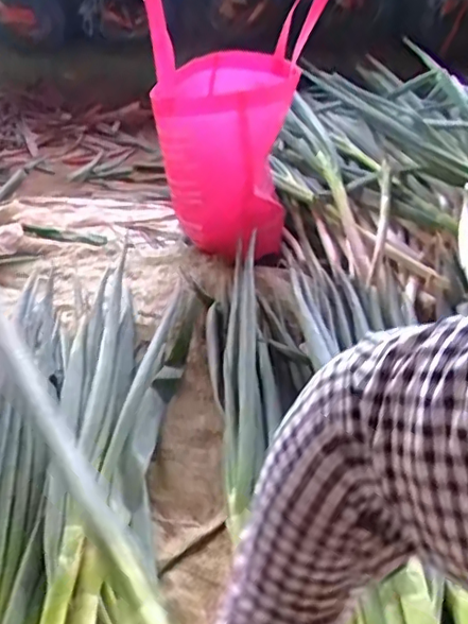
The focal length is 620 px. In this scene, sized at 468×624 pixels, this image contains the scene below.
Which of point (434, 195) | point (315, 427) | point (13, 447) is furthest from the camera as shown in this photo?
point (434, 195)

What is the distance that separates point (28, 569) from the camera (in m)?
0.653

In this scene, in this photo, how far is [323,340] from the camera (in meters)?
0.882

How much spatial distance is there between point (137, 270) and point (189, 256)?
9.9 centimetres

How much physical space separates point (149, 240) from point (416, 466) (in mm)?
1029

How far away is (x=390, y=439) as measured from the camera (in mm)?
324

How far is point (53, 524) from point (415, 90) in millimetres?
1302

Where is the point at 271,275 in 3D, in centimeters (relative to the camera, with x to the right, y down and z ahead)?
(6.6, -6.5, 110.4)

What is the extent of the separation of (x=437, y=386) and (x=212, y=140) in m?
0.827

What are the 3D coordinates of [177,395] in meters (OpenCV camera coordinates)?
(-0.083, 0.123, 0.916)

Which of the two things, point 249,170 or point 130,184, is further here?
point 130,184

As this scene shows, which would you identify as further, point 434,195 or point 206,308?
point 434,195

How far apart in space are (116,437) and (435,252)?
609 mm

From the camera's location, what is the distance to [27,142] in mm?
1613

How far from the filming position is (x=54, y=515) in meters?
0.690

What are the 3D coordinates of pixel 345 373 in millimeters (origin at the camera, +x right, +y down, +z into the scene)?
(64, 35, 355)

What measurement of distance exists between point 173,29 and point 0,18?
2.022ft

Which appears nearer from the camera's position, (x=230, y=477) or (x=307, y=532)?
(x=307, y=532)

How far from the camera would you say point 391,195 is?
113.4cm

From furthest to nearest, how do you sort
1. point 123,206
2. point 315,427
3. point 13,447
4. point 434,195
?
point 123,206
point 434,195
point 13,447
point 315,427

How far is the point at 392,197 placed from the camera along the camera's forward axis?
3.728 feet

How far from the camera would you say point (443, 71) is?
4.283 feet

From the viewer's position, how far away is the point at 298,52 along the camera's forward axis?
43.67 inches
